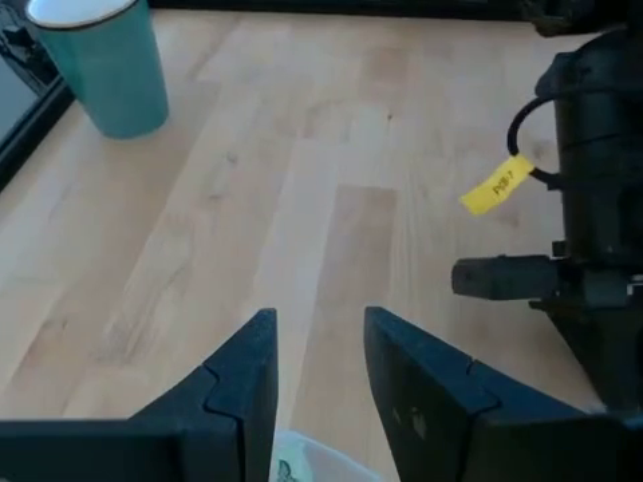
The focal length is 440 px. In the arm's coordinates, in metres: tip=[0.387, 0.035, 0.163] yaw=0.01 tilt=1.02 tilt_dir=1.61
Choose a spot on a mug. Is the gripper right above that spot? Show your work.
Mug: pixel (95, 32)
Going straight down, the gripper lands at: (311, 462)
Gap right in the image: about -0.148 m
Gap up in the image: about 0.273 m
Image right, in the arm's axes = (cos(yaw), sin(yaw)) = (cos(0.01), sin(0.01)) = (1.000, 0.010)
Image up, in the arm's axes = (-sin(yaw), cos(yaw)) = (-0.010, 1.000)
Move = gap right * image right + gap up * image up = -0.148 * (1.000, 0.010) + 0.273 * (-0.010, 1.000) = (-0.151, 0.272) m
Target = tip + move = (0.387, 0.035) + (-0.151, 0.272) = (0.236, 0.307) m
Length of the move = sqrt((-0.151)^2 + 0.272^2) = 0.311 m
Lined up (within 0.02 m)? 0.311 >= 0.02, so no
